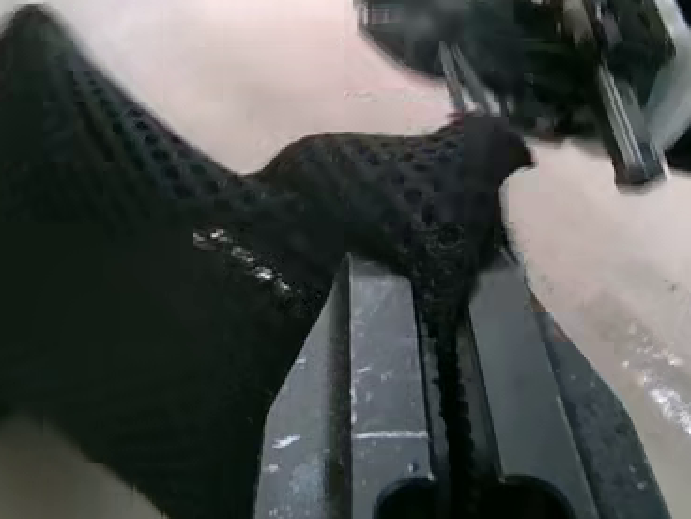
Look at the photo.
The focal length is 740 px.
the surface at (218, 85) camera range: 0.272m
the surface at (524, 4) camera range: 0.268m
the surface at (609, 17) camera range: 0.251m
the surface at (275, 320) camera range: 0.098m
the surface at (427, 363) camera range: 0.073m
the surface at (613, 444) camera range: 0.066m
